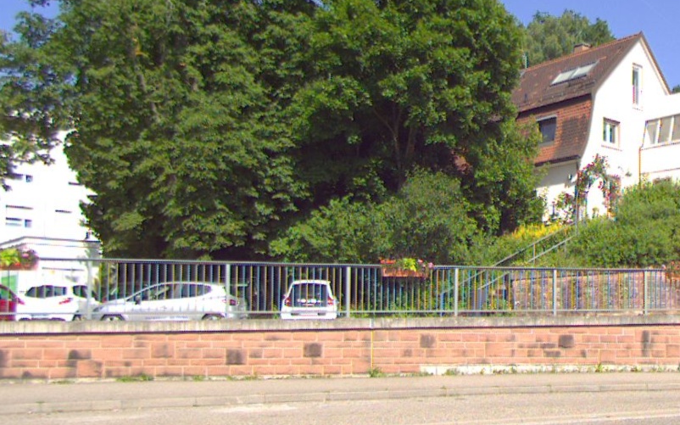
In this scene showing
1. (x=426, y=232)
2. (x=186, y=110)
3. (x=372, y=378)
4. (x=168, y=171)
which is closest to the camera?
(x=372, y=378)

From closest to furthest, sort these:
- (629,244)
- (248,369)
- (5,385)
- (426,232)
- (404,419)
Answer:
(404,419) → (5,385) → (248,369) → (629,244) → (426,232)

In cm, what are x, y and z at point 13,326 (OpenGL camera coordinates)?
(-514, -178, -1424)

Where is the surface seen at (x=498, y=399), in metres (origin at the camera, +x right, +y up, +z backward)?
(2.36, -2.67, -12.18)

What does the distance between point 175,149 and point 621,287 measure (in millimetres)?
15993

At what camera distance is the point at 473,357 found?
16.8 metres

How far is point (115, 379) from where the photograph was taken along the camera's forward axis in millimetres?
13909

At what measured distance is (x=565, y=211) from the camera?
29.8 metres

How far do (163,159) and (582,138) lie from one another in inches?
665

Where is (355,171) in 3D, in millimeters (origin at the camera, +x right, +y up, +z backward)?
(618, 1404, -30597)

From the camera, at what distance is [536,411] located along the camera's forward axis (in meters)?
11.0

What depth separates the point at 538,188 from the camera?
36267 millimetres

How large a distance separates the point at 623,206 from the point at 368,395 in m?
15.8

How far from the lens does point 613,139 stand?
3622 cm

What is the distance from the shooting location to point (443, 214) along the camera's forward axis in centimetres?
2526

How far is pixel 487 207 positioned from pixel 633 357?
14.3 m

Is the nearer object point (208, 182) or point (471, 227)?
point (208, 182)

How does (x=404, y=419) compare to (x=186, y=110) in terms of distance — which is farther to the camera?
(x=186, y=110)

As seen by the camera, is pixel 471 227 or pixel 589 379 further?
pixel 471 227

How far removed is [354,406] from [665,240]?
1759 cm

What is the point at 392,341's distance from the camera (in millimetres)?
16372

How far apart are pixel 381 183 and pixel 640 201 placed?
30.5 feet

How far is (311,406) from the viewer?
1155 centimetres
